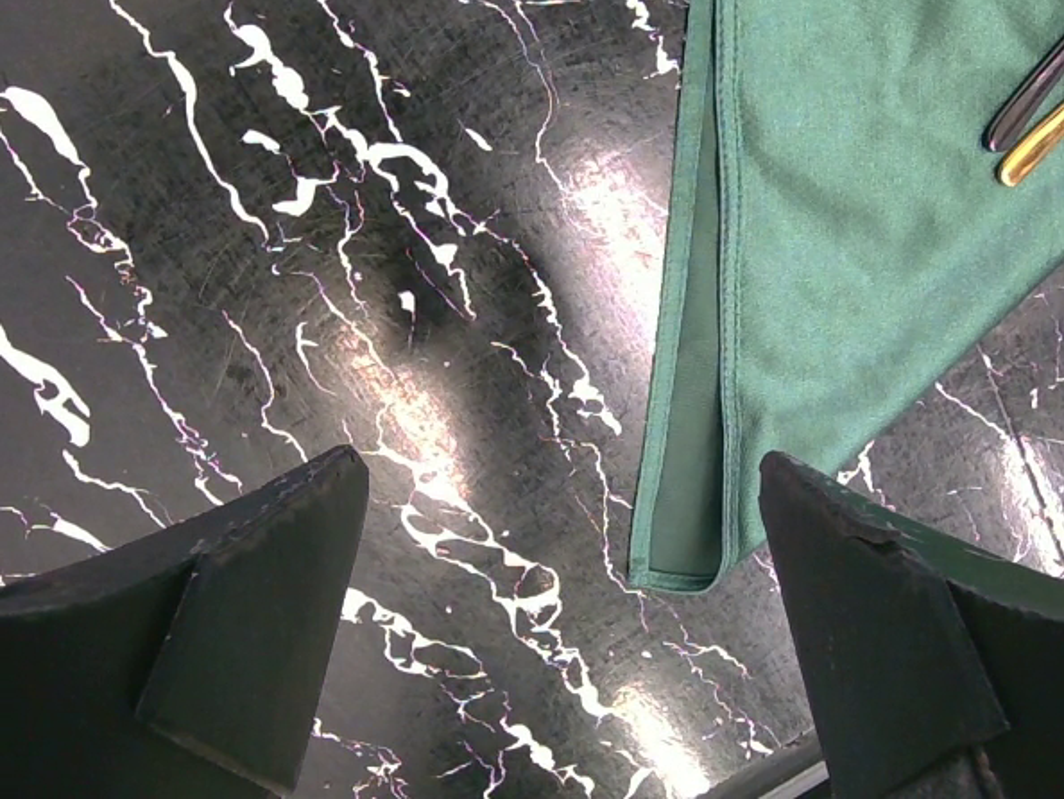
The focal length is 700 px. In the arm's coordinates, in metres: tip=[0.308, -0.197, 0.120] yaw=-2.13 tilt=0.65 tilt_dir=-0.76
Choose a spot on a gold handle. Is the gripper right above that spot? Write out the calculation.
Gold handle: at (1052, 128)
Spot straight below the gripper: (525, 361)
Gap right in the picture ≈ 0.193 m
Gap up in the picture ≈ 0.086 m
Picture right, in the arm's axes = (cos(yaw), sin(yaw)) = (cos(-2.13), sin(-2.13)) = (-0.531, -0.848)
Picture up, in the arm's axes = (-sin(yaw), cos(yaw)) = (0.848, -0.531)
Move = gap right × picture right + gap up × picture up = 0.193 × (-0.531, -0.848) + 0.086 × (0.848, -0.531) = (-0.030, -0.209) m
Target = tip + move = (0.308, -0.197) + (-0.030, -0.209) = (0.278, -0.406) m
Distance to move = √((-0.030)² + (-0.209)²) = 0.211 m
Lined up (within 0.02 m)? 0.211 ≥ 0.02, so no
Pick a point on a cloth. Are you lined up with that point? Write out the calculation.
Cloth: at (849, 242)
Spot straight below the gripper: (525, 361)
Gap right in the picture ≈ 0.119 m
Gap up in the picture ≈ 0.044 m
Picture right, in the arm's axes = (cos(yaw), sin(yaw)) = (cos(-2.13), sin(-2.13)) = (-0.531, -0.848)
Picture up, in the arm's axes = (-sin(yaw), cos(yaw)) = (0.848, -0.531)
Move = gap right × picture right + gap up × picture up = 0.119 × (-0.531, -0.848) + 0.044 × (0.848, -0.531) = (-0.026, -0.124) m
Target = tip + move = (0.308, -0.197) + (-0.026, -0.124) = (0.282, -0.321) m
Distance to move = √((-0.026)² + (-0.124)²) = 0.127 m
Lined up (within 0.02 m)? 0.127 ≥ 0.02, so no
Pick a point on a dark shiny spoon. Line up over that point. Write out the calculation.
Dark shiny spoon: at (1009, 122)
Spot straight below the gripper: (525, 361)
Gap right in the picture ≈ 0.176 m
Gap up in the picture ≈ 0.088 m
Picture right, in the arm's axes = (cos(yaw), sin(yaw)) = (cos(-2.13), sin(-2.13)) = (-0.531, -0.848)
Picture up, in the arm's axes = (-sin(yaw), cos(yaw)) = (0.848, -0.531)
Move = gap right × picture right + gap up × picture up = 0.176 × (-0.531, -0.848) + 0.088 × (0.848, -0.531) = (-0.019, -0.196) m
Target = tip + move = (0.308, -0.197) + (-0.019, -0.196) = (0.289, -0.393) m
Distance to move = √((-0.019)² + (-0.196)²) = 0.197 m
Already lined up (within 0.02 m)? 0.197 ≥ 0.02, so no
